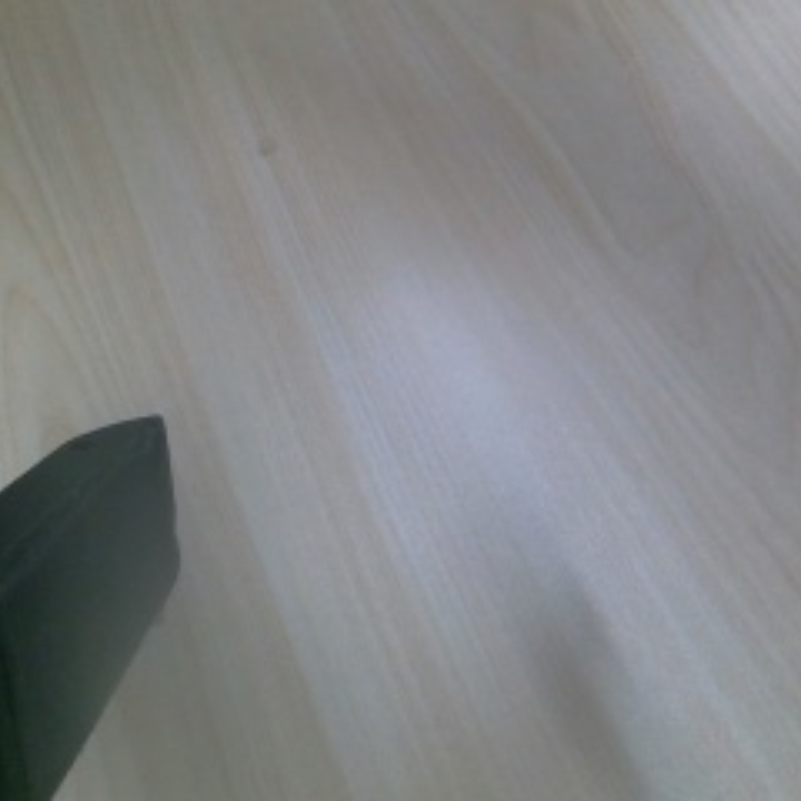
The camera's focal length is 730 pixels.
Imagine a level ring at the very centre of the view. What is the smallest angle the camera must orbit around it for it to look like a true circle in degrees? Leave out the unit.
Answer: 22
